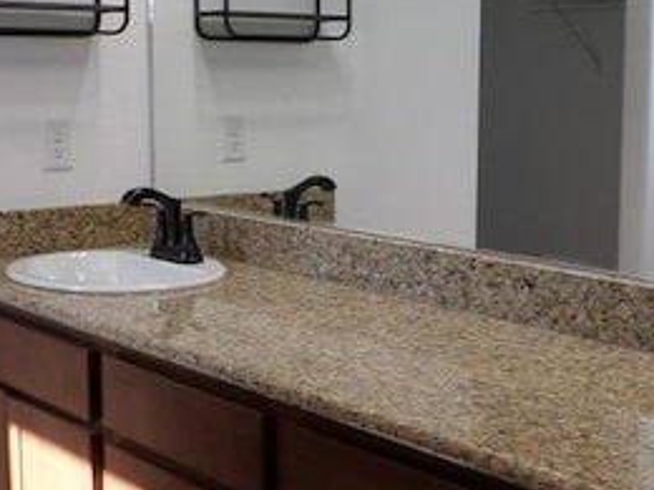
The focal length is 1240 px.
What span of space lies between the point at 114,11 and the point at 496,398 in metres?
1.48

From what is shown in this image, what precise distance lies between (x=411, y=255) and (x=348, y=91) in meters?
0.47

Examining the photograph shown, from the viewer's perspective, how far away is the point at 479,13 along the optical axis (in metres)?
2.25

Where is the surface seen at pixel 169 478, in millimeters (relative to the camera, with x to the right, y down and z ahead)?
(-240, 359, 1933)

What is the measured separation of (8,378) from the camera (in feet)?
7.72

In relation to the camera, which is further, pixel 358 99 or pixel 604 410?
pixel 358 99

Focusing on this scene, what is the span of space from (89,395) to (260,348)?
0.40 metres

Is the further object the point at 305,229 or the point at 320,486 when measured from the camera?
the point at 305,229

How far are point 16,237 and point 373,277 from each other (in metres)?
0.82

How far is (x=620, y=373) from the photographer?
1701 millimetres

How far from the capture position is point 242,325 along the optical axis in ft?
6.66

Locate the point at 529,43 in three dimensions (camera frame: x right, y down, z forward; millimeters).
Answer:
(356, -354, 2157)

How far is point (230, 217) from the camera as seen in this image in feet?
9.02

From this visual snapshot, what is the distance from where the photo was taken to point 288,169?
8.80 feet

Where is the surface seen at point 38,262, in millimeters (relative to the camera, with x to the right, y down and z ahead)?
(-587, 35, 2592)

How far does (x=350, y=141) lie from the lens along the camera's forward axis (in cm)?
255

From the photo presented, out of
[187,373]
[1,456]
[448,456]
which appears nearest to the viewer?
[448,456]

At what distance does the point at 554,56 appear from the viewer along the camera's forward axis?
2.11 meters

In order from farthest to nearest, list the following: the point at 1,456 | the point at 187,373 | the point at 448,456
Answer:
the point at 1,456
the point at 187,373
the point at 448,456

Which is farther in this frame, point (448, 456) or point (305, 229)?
point (305, 229)

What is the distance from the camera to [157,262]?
104 inches

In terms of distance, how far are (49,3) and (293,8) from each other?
51 centimetres

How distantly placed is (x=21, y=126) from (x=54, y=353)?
0.67 m
